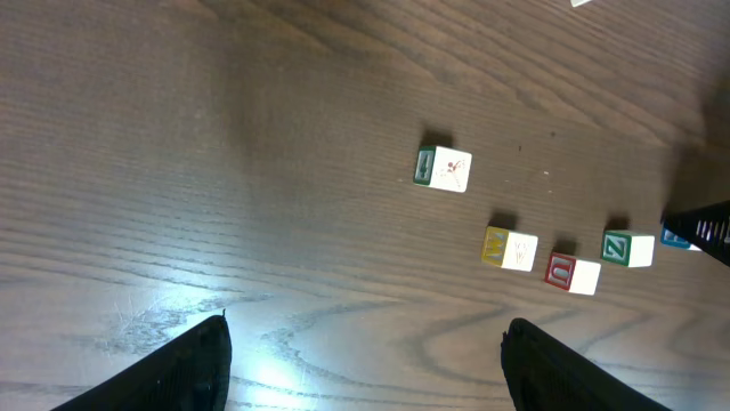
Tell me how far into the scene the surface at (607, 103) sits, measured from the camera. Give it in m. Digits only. 0.350
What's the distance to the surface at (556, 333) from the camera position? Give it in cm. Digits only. 36.3
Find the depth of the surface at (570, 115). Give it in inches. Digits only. 13.3
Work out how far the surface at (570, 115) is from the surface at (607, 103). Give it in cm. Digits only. 4.7
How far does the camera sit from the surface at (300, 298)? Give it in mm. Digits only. 277
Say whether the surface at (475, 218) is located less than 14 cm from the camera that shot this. no
